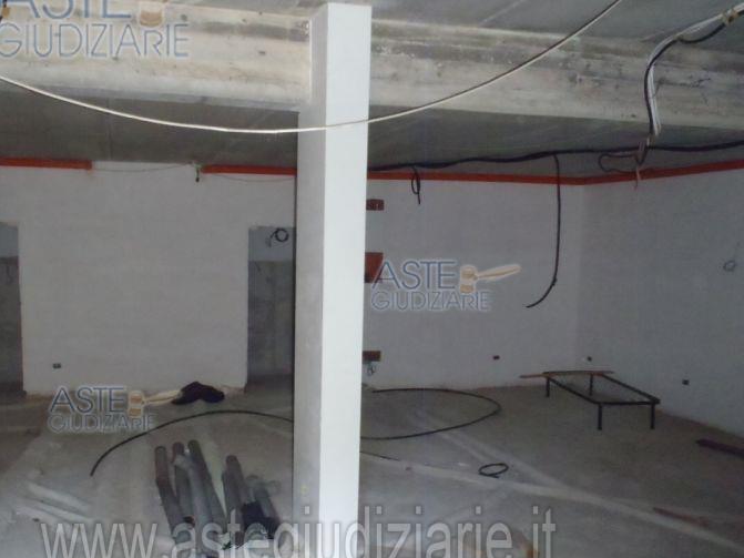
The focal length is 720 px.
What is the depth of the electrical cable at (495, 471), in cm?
577.1
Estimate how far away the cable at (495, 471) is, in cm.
577.1
